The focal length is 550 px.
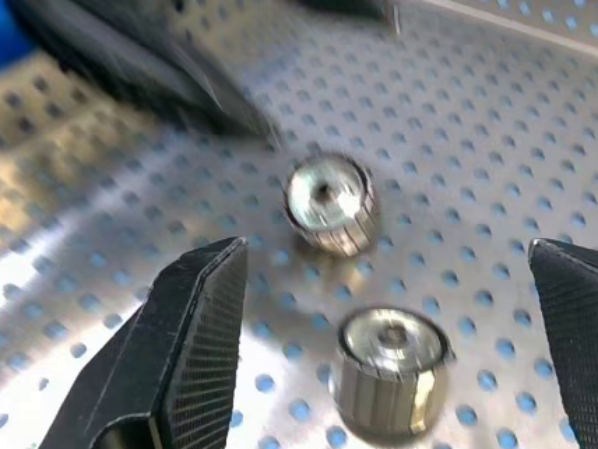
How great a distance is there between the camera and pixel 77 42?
13.4 cm

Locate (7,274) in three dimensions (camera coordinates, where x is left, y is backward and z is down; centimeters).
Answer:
(11.7, -22.6, 2.0)

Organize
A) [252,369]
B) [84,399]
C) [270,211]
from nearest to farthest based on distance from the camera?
1. [84,399]
2. [252,369]
3. [270,211]

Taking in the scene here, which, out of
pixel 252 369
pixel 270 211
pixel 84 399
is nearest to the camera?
pixel 84 399

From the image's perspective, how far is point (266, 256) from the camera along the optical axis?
22.8cm

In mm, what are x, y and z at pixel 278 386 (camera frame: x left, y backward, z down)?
(7, -193, 56)

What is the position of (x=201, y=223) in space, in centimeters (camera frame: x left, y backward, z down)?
(4.2, -24.0, -0.1)

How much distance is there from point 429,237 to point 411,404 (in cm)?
8.4

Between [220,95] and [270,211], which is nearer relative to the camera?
[220,95]

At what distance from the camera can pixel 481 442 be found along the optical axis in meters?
0.178

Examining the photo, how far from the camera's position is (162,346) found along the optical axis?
0.226ft

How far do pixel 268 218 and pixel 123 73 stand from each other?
0.383ft

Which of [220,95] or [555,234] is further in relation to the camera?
[555,234]

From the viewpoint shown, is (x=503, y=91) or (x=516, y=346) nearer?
(x=516, y=346)

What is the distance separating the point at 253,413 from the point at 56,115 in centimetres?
18.2

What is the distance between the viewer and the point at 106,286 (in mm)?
222

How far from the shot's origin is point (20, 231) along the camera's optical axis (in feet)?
0.786

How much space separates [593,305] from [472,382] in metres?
0.120

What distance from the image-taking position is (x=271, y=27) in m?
0.343

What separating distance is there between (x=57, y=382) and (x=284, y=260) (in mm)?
93

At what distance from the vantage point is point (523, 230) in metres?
0.231

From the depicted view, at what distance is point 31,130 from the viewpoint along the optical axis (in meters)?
0.272

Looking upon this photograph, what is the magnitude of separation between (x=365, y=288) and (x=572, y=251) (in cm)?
13.0
